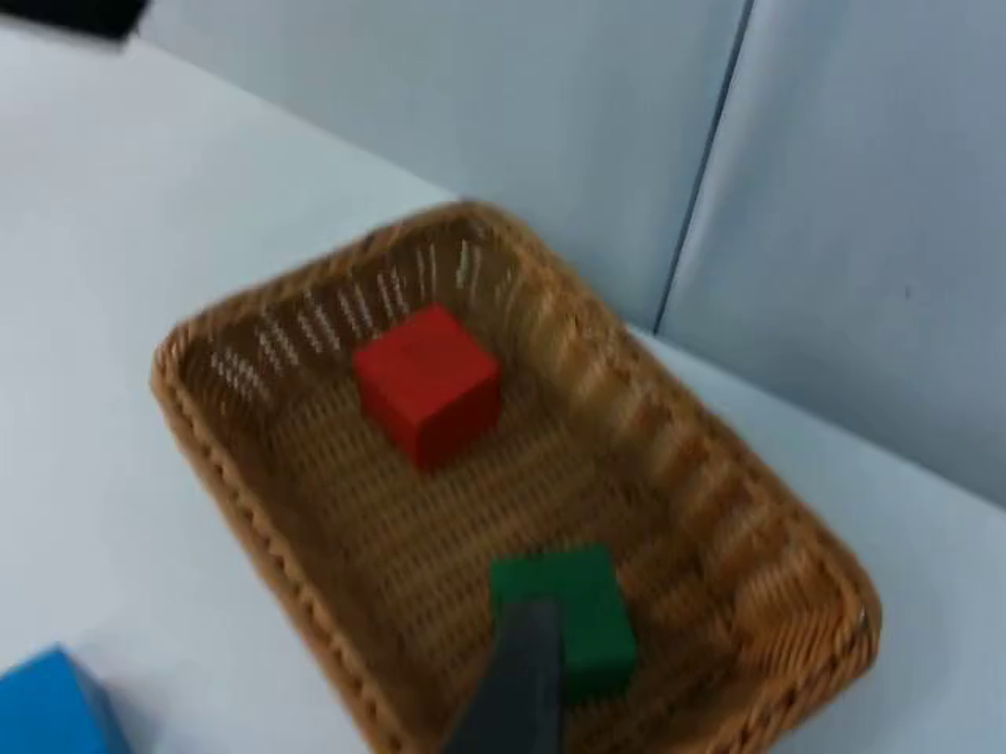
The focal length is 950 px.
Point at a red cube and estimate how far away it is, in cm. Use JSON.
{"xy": [428, 380], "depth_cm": 42.9}
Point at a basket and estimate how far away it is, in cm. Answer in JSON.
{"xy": [756, 613], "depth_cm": 41.7}
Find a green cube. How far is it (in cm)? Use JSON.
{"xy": [574, 577], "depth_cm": 38.0}
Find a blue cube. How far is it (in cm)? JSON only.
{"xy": [54, 710], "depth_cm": 35.8}
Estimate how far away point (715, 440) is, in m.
0.415
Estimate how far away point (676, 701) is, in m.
0.405
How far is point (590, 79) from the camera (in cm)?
45.5
